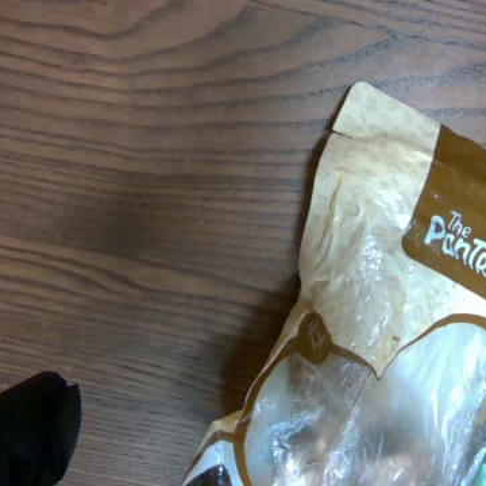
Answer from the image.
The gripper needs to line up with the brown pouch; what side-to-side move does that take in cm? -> Around 7.2cm to the right.
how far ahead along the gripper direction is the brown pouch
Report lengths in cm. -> The brown pouch is 9.3cm ahead.
